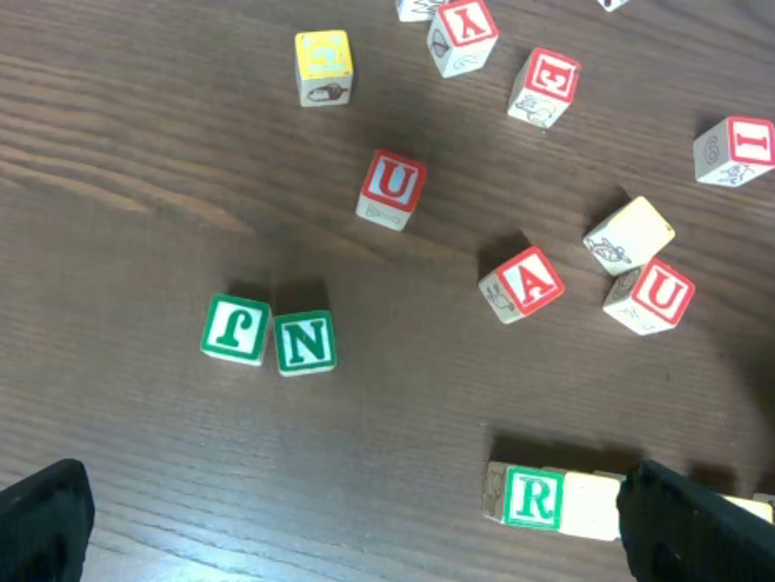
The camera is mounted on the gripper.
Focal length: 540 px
**Question:** If a robot that mixes up left and right were told to grab the one on the right in this view, which of the yellow-topped cube near x=322, y=59 or the green-edged cube near x=522, y=489 would it grab?
**Answer:** The yellow-topped cube

**Question:** Suppose the yellow-topped cube near x=322, y=59 is to be moved into the green-edged cube near x=522, y=489's column of the photo. Is the needed shift toward the left?
**Answer:** No

**Question:** Using the usual image convention with the origin at the top-left corner, which has a smaller row index: the yellow-topped cube near x=322, y=59 or the green-faced cube near x=237, y=319?
**Answer:** The yellow-topped cube

